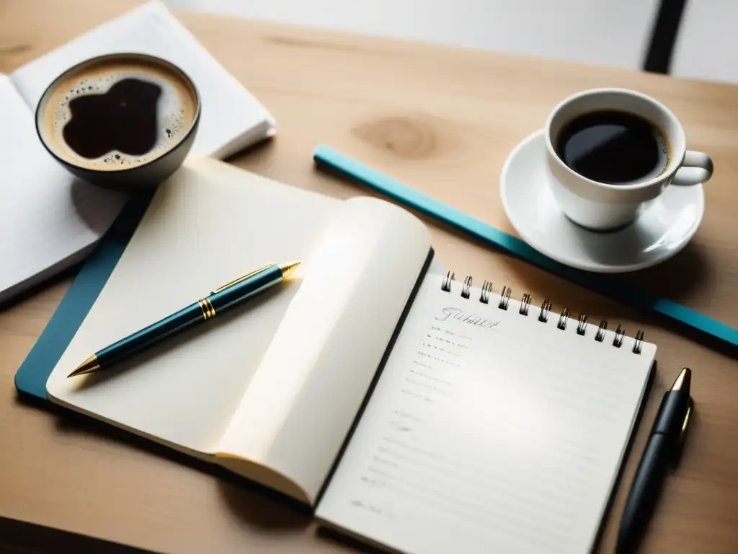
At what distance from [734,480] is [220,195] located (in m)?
0.47

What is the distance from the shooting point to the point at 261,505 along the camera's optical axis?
1.73 ft

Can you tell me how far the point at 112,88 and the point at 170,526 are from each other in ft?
1.27

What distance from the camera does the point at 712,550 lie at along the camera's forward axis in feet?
1.70

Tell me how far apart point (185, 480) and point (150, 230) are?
8.8 inches

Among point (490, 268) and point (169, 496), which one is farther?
point (490, 268)

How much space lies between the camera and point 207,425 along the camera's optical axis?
21.4 inches

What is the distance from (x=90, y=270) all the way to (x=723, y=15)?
3.35ft

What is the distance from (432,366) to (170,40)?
0.45 m

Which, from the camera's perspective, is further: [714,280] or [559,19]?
[559,19]

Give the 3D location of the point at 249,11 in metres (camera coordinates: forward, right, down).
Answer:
(1.09, -0.17, -0.39)

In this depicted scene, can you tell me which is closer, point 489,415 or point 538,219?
point 489,415

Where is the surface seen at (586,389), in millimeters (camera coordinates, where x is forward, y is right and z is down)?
(561, 163, 84)

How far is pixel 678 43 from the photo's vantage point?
44.8 inches

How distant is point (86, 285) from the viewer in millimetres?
625

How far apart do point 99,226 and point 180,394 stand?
7.4 inches

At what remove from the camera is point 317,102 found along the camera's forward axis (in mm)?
761

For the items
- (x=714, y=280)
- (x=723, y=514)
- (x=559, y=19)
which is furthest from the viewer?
(x=559, y=19)

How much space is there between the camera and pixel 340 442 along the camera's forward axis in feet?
1.74

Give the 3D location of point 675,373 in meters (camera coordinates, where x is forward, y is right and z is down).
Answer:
(0.59, 0.24, 0.08)

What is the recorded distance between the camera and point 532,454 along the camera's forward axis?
0.53m

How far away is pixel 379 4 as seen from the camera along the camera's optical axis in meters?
1.14

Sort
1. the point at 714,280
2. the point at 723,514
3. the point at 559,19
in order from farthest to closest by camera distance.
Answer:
1. the point at 559,19
2. the point at 714,280
3. the point at 723,514
